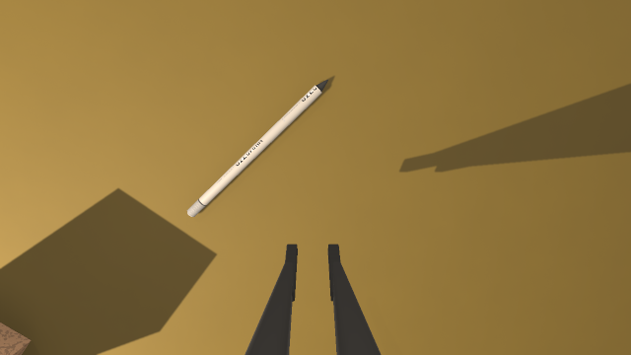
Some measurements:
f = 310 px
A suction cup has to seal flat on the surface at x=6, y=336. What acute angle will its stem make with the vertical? About 90°
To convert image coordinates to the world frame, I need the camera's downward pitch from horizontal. About 79°
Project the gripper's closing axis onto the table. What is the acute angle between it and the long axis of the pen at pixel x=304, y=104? About 43°
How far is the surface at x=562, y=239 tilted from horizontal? About 0°
